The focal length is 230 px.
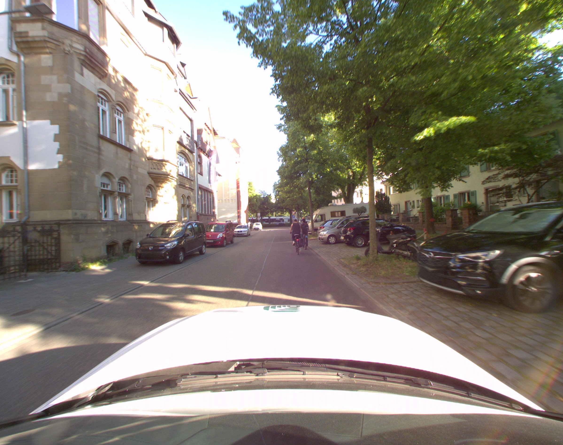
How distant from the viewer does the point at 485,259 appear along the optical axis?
139 inches

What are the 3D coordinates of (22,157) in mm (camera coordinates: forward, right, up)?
(8132, -9466, 2357)

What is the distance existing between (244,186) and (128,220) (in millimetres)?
38636

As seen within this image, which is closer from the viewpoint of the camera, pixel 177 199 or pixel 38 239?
pixel 38 239

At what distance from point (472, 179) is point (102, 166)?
1014 inches

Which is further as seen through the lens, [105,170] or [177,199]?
[177,199]

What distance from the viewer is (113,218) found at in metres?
10.4

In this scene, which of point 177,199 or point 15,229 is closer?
point 15,229

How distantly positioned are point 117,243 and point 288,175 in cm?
1243

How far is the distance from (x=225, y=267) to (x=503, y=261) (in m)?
7.06

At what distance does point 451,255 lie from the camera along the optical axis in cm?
393

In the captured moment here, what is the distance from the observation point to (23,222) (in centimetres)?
790

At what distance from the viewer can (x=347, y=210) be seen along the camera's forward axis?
850 inches

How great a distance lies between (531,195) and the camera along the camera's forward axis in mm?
14898

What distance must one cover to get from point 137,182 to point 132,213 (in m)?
1.65

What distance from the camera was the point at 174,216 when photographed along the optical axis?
16053 millimetres

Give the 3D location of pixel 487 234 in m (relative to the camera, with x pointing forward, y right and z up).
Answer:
(4.06, 3.63, -0.21)

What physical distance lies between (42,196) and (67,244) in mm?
2017

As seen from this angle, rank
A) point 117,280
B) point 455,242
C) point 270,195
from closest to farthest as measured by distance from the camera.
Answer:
point 455,242 → point 117,280 → point 270,195

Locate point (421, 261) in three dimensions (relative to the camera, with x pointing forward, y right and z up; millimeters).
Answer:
(4525, 2743, -746)

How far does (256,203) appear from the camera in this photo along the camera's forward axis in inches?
2310

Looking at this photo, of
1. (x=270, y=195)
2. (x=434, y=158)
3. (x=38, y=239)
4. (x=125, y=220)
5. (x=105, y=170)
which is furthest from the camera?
(x=270, y=195)

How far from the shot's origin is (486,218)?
494 centimetres
